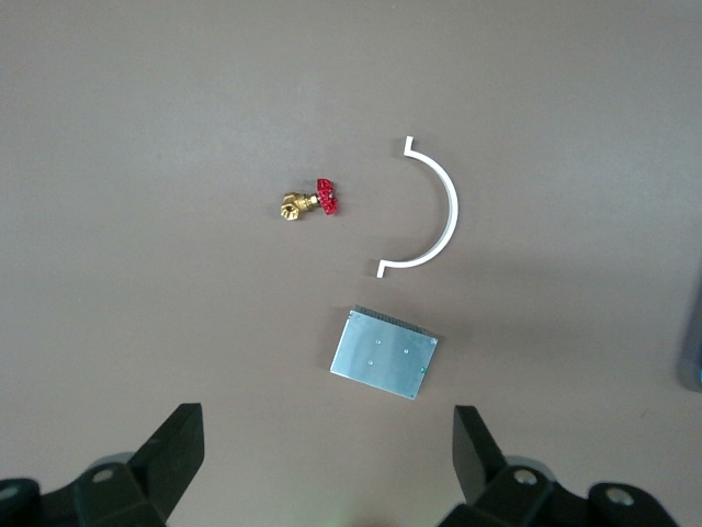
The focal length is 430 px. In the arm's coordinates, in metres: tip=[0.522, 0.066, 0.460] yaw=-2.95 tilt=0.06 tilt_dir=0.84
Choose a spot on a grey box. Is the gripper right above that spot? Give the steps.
Grey box: pixel (384, 351)
Spot straight below the gripper: (363, 271)
Error right in the picture ~ 0.029 m
Error up in the picture ~ -0.112 m
Picture right, in the arm's axes = (cos(yaw), sin(yaw)) = (cos(-2.95), sin(-2.95)) = (-0.982, -0.190)
Picture up, in the arm's axes = (-sin(yaw), cos(yaw)) = (0.190, -0.982)
Move = error right * picture right + error up * picture up = 0.029 * (-0.982, -0.190) + (-0.112) * (0.190, -0.982) = (-0.050, 0.104) m
Target = tip + move = (0.522, 0.066) + (-0.050, 0.104) = (0.472, 0.170) m
Length of the move = sqrt((-0.050)**2 + 0.104**2) = 0.115 m
Lined up (within 0.02 m)? 0.115 >= 0.02, so no
